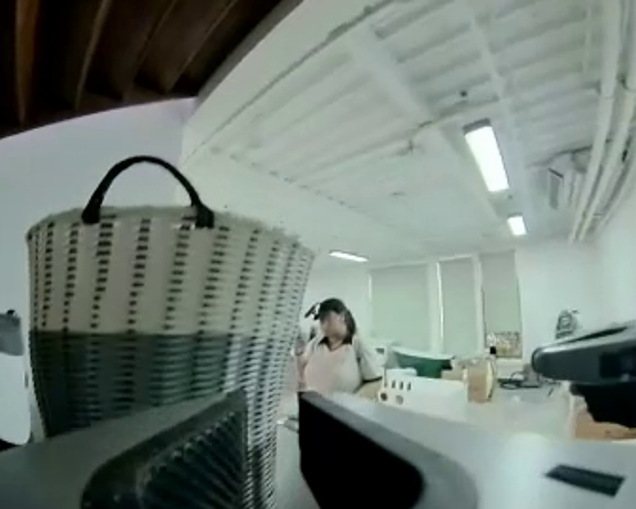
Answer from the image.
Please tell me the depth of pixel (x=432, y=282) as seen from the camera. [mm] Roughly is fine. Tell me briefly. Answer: Roughly 5770 millimeters from the viewpoint.
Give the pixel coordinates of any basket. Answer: (x=169, y=332)
